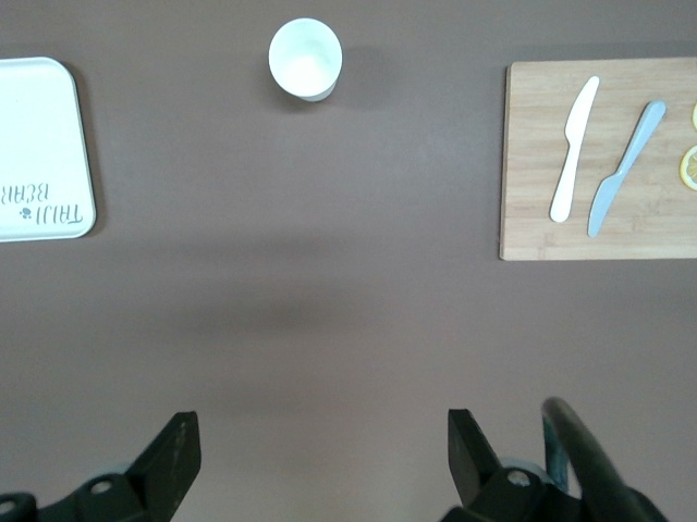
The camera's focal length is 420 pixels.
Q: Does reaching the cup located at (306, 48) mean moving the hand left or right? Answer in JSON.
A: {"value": "left"}
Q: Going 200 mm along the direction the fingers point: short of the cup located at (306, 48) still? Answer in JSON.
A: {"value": true}
